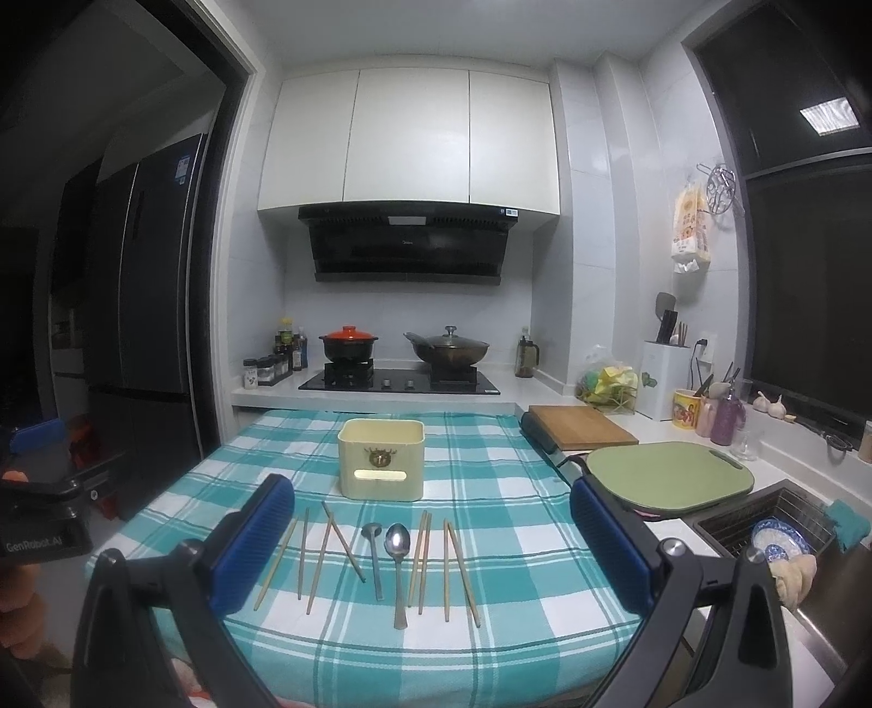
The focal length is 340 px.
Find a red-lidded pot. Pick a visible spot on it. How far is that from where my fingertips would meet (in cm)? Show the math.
Where the fingertips would meet: at (433, 469), depth ≈ 12.9 cm
Red-lidded pot: at (349, 345), depth ≈ 129.2 cm
Ahead = object depth - fingertip depth = 129.2 - 12.9 = 116.3 cm
Right of the fingertips ≈ -31.9 cm
Down from the fingertips ≈ -16.0 cm
Total distance = sqrt(ahead^2 + right^2 + down^2) = sqrt(116.3^2 + (-31.9)^2 + (-16.0)^2) = 121.7 cm
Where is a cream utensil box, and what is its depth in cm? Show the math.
Position in the image: (380, 453)
Edges: (339, 458), (423, 460)
Size in pixels = sqrt((423 - 339)^2 + (460 - 458)^2) = 84 px
Physical size ≈ 15.2 cm
Depth = focal length * physical size / size in pixels = 340 * 15.2 / 84 = 61.5 cm
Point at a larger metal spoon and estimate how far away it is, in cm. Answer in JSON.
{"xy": [398, 542], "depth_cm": 46.3}
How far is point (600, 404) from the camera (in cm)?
104.2
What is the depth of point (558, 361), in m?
1.273
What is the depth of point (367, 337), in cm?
134.1
